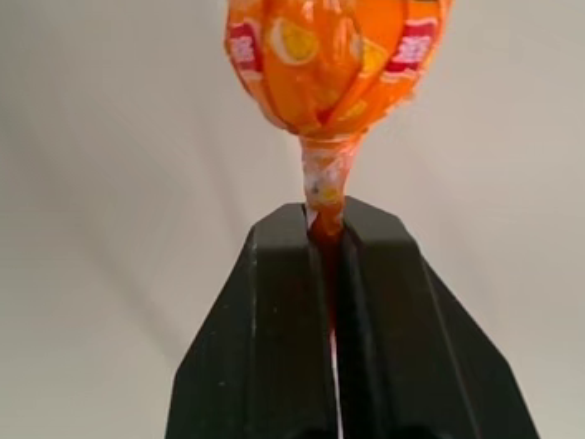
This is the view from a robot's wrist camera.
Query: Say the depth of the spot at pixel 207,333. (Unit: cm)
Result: 7.0
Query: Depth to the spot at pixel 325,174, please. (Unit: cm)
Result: 8.4
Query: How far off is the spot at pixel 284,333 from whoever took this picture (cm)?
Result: 6.7
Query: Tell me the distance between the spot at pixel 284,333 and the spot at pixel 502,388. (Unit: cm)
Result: 2.2
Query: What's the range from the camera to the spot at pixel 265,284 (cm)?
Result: 7.4
